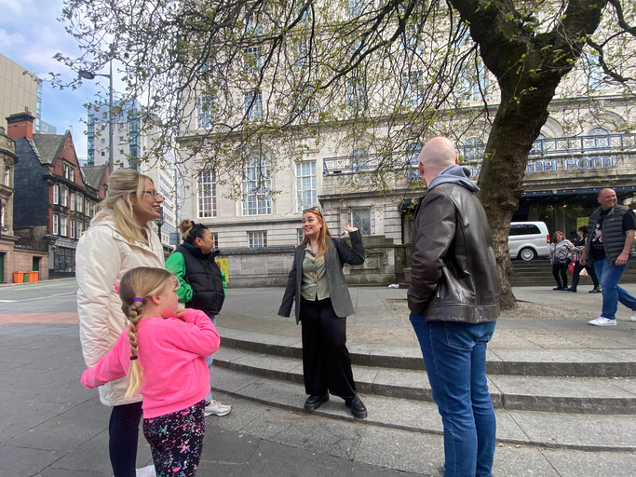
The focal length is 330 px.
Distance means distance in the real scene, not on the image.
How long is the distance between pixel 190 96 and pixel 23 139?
1693 inches

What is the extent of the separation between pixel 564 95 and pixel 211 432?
807 centimetres

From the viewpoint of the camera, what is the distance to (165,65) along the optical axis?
610 centimetres

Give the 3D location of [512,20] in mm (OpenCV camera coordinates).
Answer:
(3258, -3649, 5522)

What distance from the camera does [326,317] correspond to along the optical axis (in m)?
3.08

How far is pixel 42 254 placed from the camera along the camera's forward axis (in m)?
34.0

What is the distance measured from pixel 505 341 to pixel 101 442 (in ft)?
14.6

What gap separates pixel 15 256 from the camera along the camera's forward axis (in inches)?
1196

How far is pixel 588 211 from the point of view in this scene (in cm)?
2122

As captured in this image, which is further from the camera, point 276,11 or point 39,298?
point 39,298

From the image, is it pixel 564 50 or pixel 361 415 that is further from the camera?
pixel 564 50

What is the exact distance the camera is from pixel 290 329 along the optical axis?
553 centimetres

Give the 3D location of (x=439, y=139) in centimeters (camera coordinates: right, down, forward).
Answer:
(78, -64, 213)

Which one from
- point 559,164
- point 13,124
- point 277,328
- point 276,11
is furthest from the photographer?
point 13,124

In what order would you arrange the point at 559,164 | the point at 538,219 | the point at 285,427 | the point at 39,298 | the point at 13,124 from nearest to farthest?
the point at 285,427 → the point at 39,298 → the point at 559,164 → the point at 538,219 → the point at 13,124

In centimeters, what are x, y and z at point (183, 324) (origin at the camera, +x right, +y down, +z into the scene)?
(-67, 43, 168)

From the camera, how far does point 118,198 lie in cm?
206

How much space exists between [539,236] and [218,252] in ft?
58.8

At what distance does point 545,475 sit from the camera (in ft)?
7.12

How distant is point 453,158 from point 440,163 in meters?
0.10

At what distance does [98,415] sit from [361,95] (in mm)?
7863

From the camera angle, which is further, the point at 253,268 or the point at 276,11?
the point at 253,268

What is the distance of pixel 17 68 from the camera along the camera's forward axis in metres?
54.0
